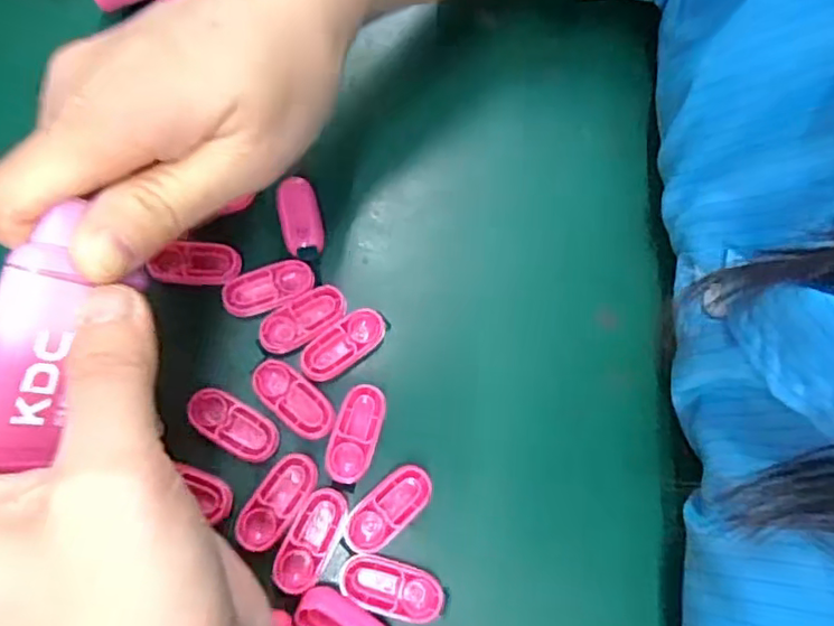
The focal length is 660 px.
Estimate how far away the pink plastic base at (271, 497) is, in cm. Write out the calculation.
Opposite edges: (307, 456), (244, 551)
Real size: about 3.9 cm
Size in the image = sqrt((307 - 244)^2 + (551 - 456)^2) = 114 px
Distance = focal length * real size / size in the image = 660 * 3.9 / 114 = 22.6 cm
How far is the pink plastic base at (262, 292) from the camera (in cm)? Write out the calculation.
Opposite edges: (224, 307), (312, 269)
Real size: about 3.6 cm
Size in the image = sqrt((312 - 224)^2 + (307 - 269)^2) = 96 px
Distance = focal length * real size / size in the image = 660 * 3.6 / 96 = 24.8 cm
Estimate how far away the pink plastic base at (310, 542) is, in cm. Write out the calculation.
Opposite edges: (335, 489), (285, 593)
Real size: about 3.9 cm
Size in the image = sqrt((335 - 285)^2 + (593 - 489)^2) = 115 px
Distance = focal length * real size / size in the image = 660 * 3.9 / 115 = 22.4 cm
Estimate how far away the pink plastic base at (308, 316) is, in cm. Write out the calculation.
Opposite edges: (260, 345), (344, 297)
Real size: about 3.6 cm
Size in the image = sqrt((344 - 260)^2 + (345 - 297)^2) = 97 px
Distance = focal length * real size / size in the image = 660 * 3.6 / 97 = 24.5 cm
